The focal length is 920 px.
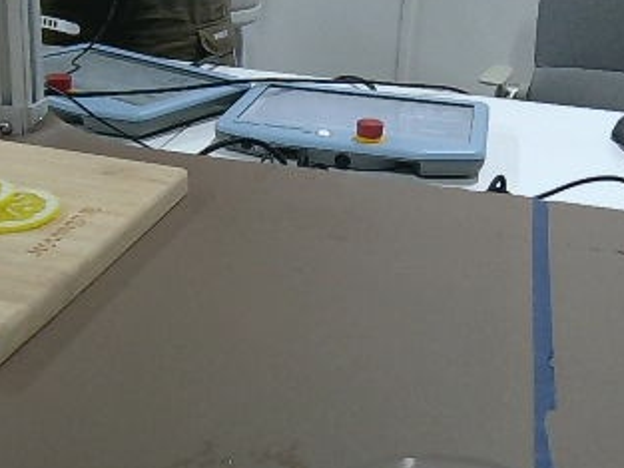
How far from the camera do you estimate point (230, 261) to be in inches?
20.47

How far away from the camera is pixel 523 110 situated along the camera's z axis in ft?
4.074

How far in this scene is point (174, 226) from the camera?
0.561 meters

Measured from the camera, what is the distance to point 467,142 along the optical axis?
997mm

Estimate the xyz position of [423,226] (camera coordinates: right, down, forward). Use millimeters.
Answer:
(71, -5, 587)

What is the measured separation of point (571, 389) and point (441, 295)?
100mm

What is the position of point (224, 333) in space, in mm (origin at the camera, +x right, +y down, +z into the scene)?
(-42, 48, 447)

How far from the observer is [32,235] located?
493 mm

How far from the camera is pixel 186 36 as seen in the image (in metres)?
1.677

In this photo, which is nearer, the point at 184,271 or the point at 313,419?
the point at 313,419

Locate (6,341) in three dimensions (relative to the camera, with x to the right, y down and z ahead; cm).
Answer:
(-13.3, 4.7, 40.9)

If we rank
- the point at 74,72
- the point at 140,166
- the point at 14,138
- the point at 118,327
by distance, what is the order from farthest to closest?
1. the point at 74,72
2. the point at 14,138
3. the point at 140,166
4. the point at 118,327

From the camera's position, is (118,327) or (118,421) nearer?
(118,421)

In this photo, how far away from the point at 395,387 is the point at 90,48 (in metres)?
0.979

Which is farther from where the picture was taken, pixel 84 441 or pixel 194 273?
pixel 194 273

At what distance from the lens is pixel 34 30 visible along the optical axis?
26.08 inches

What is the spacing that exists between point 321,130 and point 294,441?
2.145ft

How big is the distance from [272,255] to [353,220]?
0.253 ft

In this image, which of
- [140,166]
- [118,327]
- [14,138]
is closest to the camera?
[118,327]

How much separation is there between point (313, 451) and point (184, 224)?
233 mm

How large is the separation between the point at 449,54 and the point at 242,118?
5.185ft

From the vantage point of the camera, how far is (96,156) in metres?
0.614

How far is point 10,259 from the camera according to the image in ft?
1.533
